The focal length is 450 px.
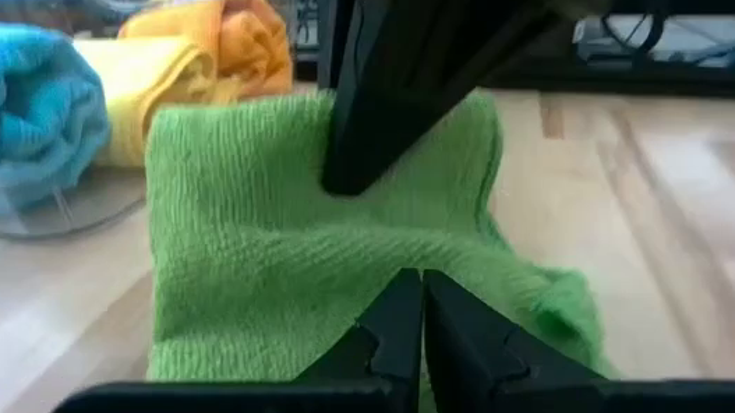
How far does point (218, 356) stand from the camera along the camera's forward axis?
106 millimetres

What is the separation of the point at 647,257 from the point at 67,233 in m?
0.234

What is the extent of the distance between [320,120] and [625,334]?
10.9cm

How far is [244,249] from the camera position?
113 mm

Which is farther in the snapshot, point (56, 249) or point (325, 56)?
point (56, 249)

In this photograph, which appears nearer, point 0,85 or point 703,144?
point 0,85

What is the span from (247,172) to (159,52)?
7.50 inches

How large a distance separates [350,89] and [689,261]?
0.458 feet

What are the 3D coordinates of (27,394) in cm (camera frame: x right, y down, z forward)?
(-9.3, 5.1, 12.5)

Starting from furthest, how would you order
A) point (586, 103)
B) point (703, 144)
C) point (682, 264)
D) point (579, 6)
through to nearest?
1. point (586, 103)
2. point (703, 144)
3. point (682, 264)
4. point (579, 6)

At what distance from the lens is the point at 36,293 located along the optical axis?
0.162 meters

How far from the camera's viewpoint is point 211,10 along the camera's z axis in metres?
0.307

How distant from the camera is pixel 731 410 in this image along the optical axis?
0.034 metres

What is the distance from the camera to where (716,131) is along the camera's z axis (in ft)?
0.857

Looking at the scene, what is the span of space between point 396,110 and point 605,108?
0.252 metres

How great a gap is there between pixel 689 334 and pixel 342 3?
0.137 meters

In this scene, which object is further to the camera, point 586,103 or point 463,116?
point 586,103

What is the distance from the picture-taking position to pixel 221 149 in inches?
4.64

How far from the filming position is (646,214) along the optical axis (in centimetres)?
18.9

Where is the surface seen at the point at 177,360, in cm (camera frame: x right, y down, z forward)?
(-4.4, 3.6, 10.4)

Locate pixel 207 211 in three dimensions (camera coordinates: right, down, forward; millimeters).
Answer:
(-41, 1, 115)

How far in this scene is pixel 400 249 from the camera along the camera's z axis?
11.4 centimetres

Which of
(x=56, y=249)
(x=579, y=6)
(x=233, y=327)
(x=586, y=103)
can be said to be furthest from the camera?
(x=586, y=103)
